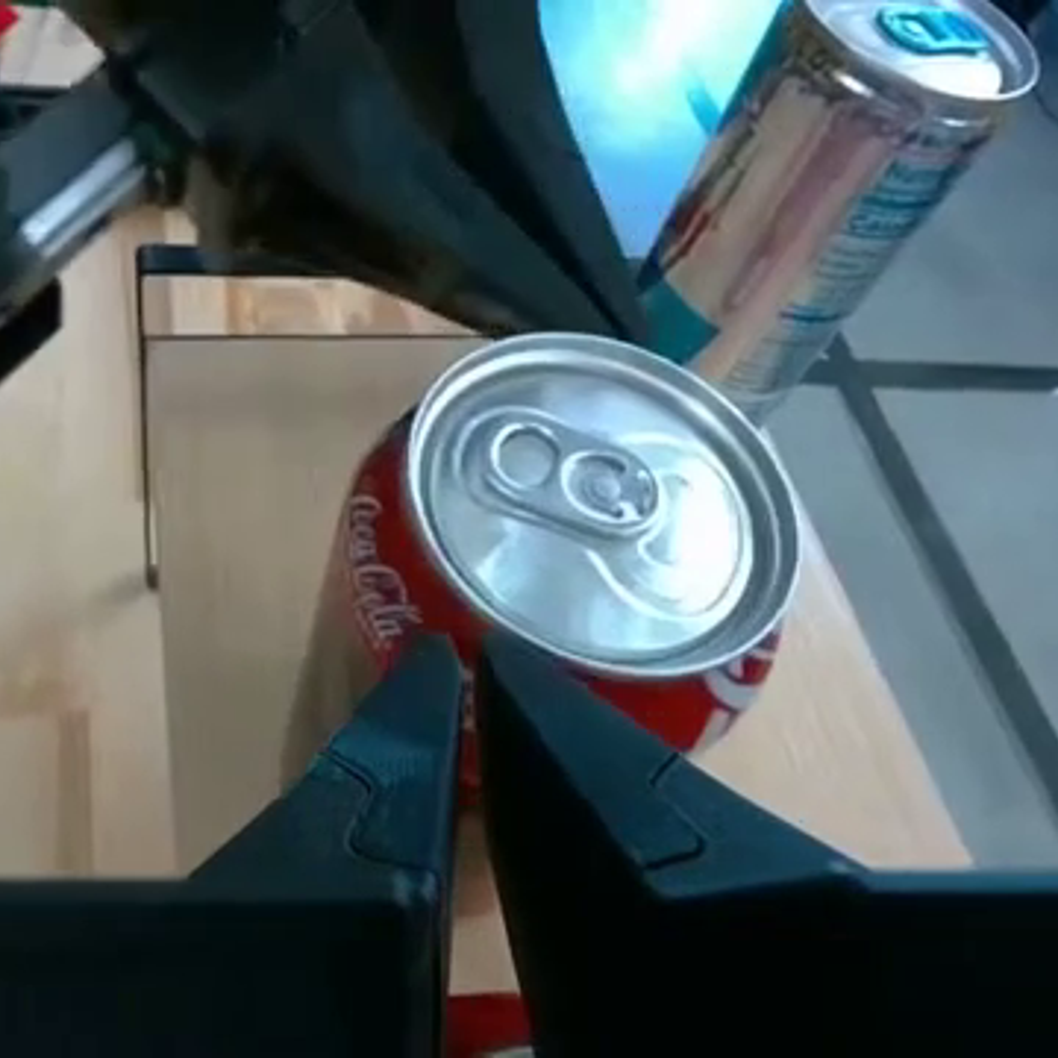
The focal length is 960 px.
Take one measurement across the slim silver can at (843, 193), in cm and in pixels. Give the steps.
Physical span ≈ 4.7 cm
Edge pixels: (736, 108), (904, 242)
Span in the image = √((904 − 736)² + (242 − 108)²) = 215 px
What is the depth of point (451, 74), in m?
0.152
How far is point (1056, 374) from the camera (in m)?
2.023
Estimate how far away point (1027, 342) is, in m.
2.059
